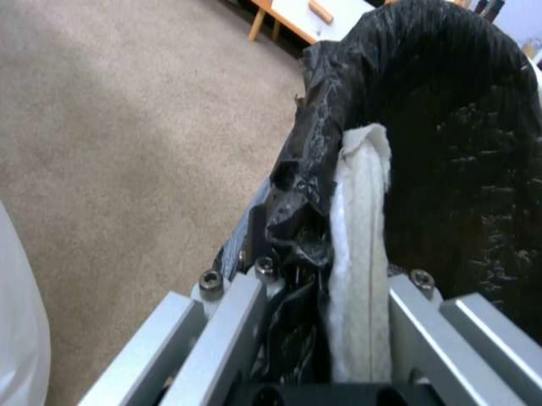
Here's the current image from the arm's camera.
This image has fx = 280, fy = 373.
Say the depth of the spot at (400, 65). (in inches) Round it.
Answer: 5 inches
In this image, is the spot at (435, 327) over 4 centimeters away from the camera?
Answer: Yes
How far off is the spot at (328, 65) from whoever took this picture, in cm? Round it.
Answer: 11 centimeters
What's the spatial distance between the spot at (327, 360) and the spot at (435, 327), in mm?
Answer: 33 millimeters
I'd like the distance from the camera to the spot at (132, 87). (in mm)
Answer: 804 millimeters
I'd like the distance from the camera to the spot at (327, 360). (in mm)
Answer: 89 millimeters
